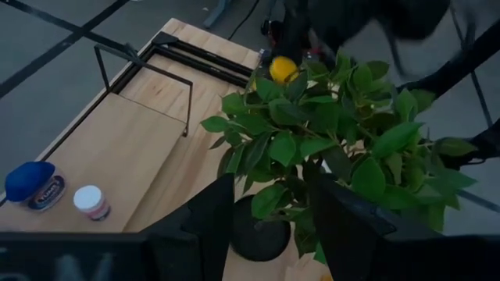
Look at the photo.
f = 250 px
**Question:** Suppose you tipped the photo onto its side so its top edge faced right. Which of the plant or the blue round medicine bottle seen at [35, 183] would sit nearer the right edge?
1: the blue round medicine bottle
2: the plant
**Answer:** 2

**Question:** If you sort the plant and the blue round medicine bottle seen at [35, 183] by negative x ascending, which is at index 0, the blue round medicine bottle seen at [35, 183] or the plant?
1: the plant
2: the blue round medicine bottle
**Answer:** 1

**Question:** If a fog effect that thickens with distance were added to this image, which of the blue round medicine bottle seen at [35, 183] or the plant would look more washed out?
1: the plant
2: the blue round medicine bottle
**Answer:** 2

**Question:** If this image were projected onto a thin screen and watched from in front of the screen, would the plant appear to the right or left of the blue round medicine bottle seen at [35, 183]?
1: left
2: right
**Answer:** 2

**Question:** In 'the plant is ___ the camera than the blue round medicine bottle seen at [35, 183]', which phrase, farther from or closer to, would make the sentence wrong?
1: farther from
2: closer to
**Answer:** 1

